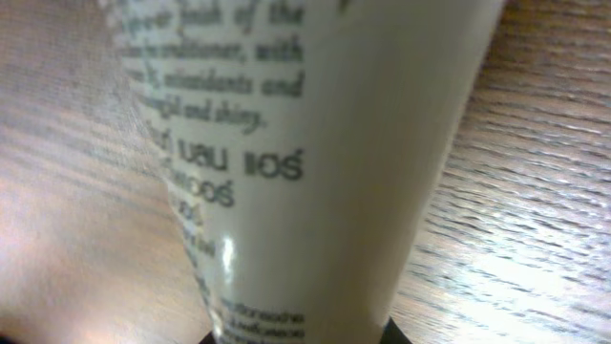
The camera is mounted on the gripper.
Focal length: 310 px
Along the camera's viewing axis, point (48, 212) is 16.1 centimetres out.
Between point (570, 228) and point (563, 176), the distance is 1.4 centimetres.
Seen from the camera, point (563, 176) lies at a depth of 6.5 centimetres.
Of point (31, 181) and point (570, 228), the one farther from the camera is point (31, 181).
